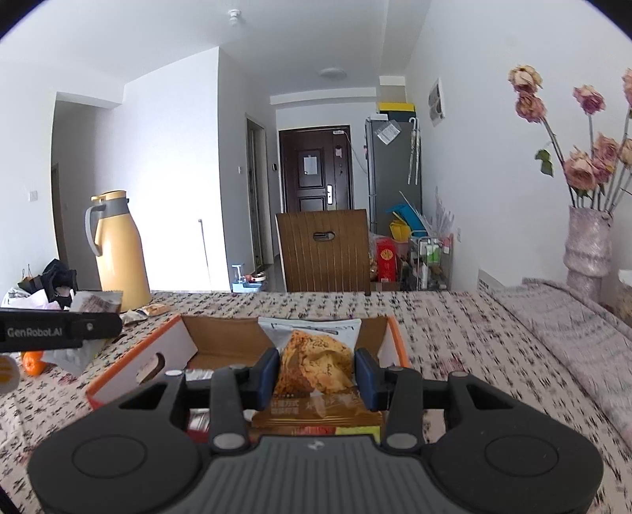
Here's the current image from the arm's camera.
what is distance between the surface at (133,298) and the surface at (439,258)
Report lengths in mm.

About 1782 mm

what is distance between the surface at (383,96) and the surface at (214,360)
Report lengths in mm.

About 3803 mm

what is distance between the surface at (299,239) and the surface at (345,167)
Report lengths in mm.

About 3693 mm

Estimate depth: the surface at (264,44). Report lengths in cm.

About 227.0 cm

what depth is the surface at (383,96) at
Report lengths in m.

About 3.101 m

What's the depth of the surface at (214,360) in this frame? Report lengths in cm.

About 42.5 cm

